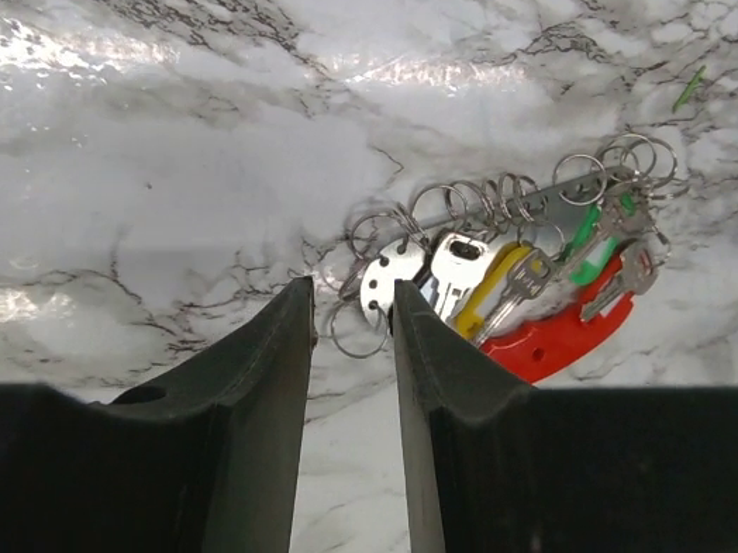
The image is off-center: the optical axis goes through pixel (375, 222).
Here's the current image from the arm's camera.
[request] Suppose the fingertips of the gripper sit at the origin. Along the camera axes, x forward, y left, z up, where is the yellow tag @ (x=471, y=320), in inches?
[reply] (3.5, -1.9, -0.9)
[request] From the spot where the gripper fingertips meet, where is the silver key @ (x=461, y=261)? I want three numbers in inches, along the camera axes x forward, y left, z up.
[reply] (2.9, -1.6, 0.1)
